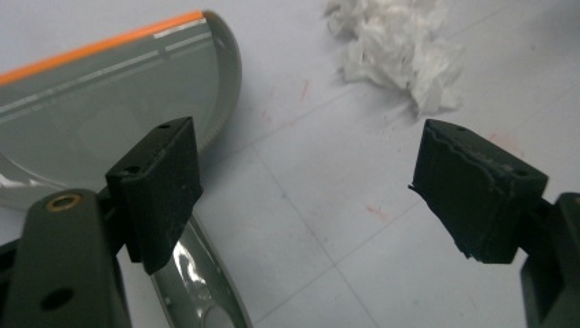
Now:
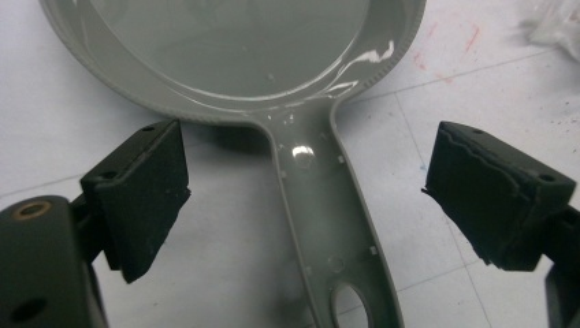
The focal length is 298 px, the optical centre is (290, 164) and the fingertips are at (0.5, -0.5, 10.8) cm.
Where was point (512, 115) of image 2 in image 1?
[346, 136]
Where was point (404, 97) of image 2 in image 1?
[259, 146]
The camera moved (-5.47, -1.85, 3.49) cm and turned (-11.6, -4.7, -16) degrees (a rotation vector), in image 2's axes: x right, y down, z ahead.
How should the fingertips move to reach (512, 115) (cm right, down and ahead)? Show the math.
Same point in image 1: (346, 136)
Lens distortion: small
Corrected for the turn = (346, 136) rotated by (11.6, 4.7, 16) degrees = (389, 94)
Parallax in x = 389 - 512 = -123 px
Pixels from centre = 389 - 290 = 99 px
Depth = (focal length · move right - pixels from centre · move ahead) / parallax = (298 · (-5.47) - 99 · 3.49) / (-123) = (-1630.06 - 345.51) / (-123) = -1975.57 / (-123) = 16.1 cm
Right of the camera = (x - centre x) · depth / focal length = (512 - 290) · 16.1 / 298 = 12.0 cm
Down from the camera = (y - centre y) · depth / focal length = (115 - 164) · 16.1 / 298 = -2.6 cm
Offset = (right, down, depth) - fingertips = (12.0, -2.6, 16.1) - (0.5, -0.5, 10.8) = (11.5, -2.1, 5.3) cm
If I closed now, would that point be between the fingertips? no
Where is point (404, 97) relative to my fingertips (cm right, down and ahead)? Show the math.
Same point in image 1: (259, 146)
Lens distortion: small
Corrected for the turn = (259, 146) rotated by (11.6, 4.7, 16) degrees = (298, 80)
Parallax in x = 298 - 404 = -106 px
Pixels from centre = 298 - 290 = 8 px
Depth = (focal length · move right - pixels from centre · move ahead) / parallax = (298 · (-5.47) - 8 · 3.49) / (-106) = (-1630.06 - 27.92) / (-106) = -1657.98 / (-106) = 15.6 cm
Right of the camera = (x - centre x) · depth / focal length = (404 - 290) · 15.6 / 298 = 6.0 cm
Down from the camera = (y - centre y) · depth / focal length = (97 - 164) · 15.6 / 298 = -3.5 cm
Offset = (right, down, depth) - fingertips = (6.0, -3.5, 15.6) - (0.5, -0.5, 10.8) = (5.5, -3.0, 4.8) cm
If I closed now, would that point be between the fingertips? no
